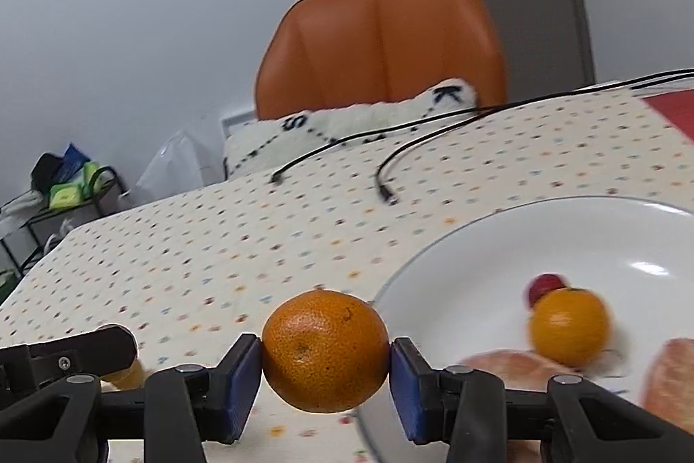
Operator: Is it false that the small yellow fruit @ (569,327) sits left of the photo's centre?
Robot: yes
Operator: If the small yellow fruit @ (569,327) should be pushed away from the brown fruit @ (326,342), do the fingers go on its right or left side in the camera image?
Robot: left
